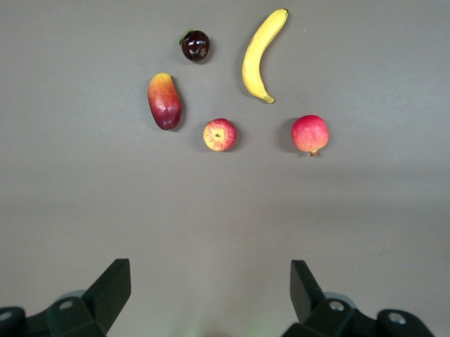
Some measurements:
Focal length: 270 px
The apple at (219, 133): still ahead of the fingertips after they advance 27 cm in the direction they face?
Yes
Are you pointing at the apple at (219, 133) closely enough that the miss is under 5.1 cm?
No
